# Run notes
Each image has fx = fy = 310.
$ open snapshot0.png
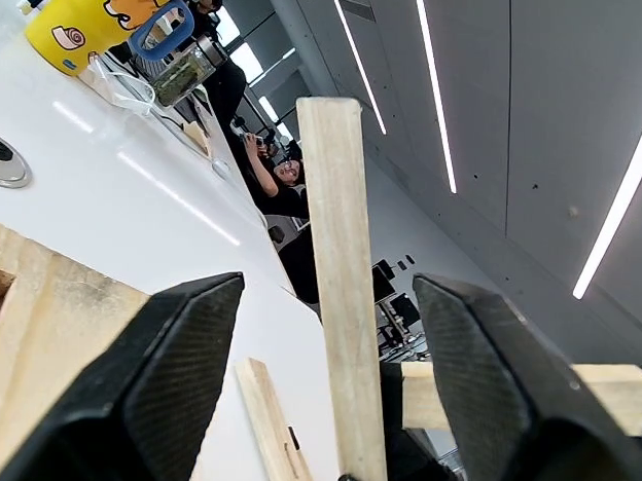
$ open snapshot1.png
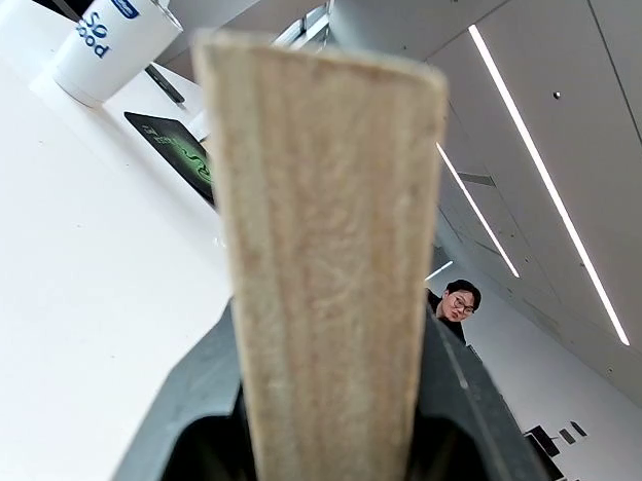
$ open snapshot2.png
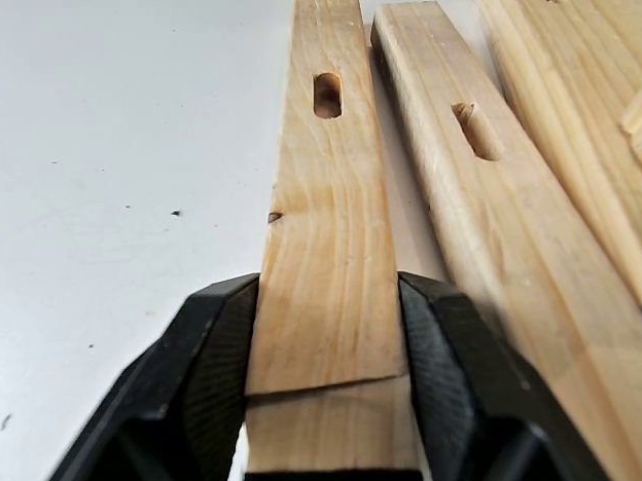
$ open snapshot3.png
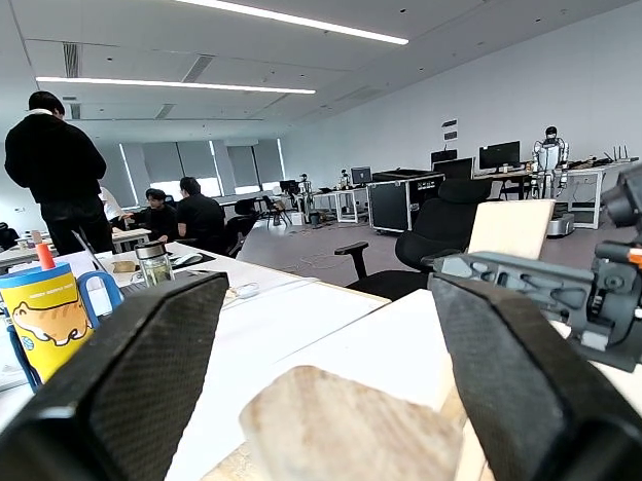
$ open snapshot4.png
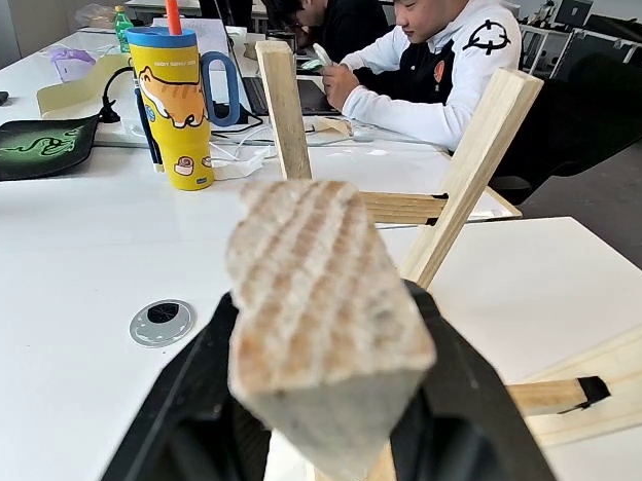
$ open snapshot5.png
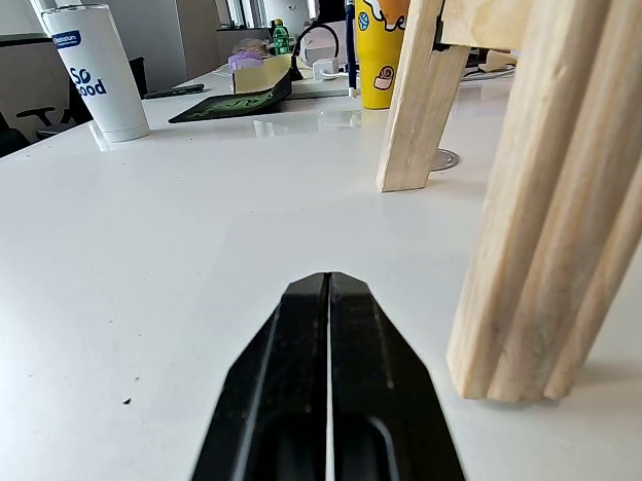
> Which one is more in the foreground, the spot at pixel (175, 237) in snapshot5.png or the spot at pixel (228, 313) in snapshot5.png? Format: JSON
{"estimate": "spot at pixel (228, 313) in snapshot5.png"}
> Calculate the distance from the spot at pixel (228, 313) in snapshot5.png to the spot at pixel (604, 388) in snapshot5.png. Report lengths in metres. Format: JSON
{"estimate_m": 0.152}
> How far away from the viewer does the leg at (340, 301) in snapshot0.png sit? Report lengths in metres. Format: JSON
{"estimate_m": 0.104}
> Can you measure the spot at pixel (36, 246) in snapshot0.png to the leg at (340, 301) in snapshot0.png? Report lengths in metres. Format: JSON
{"estimate_m": 0.198}
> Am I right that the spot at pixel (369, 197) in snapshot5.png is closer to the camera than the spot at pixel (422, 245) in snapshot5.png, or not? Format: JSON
{"estimate": false}
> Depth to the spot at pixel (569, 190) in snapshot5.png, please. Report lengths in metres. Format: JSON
{"estimate_m": 0.075}
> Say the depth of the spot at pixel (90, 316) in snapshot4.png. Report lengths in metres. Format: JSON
{"estimate_m": 0.306}
